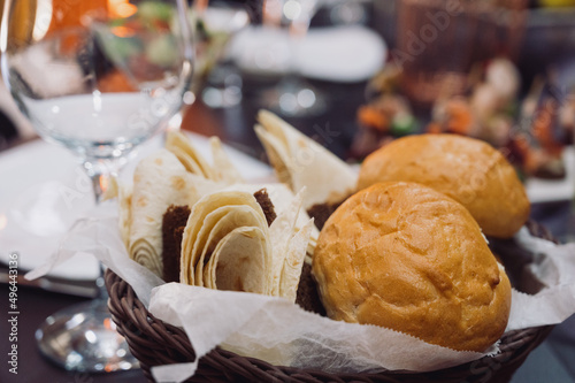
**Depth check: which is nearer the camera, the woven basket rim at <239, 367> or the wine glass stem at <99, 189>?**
the woven basket rim

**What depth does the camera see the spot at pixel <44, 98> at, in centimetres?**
50.5cm

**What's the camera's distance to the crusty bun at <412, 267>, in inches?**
16.4in

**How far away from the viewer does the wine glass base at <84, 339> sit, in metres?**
0.497m

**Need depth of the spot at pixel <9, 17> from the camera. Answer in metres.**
0.497m

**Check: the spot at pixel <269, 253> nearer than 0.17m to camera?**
no

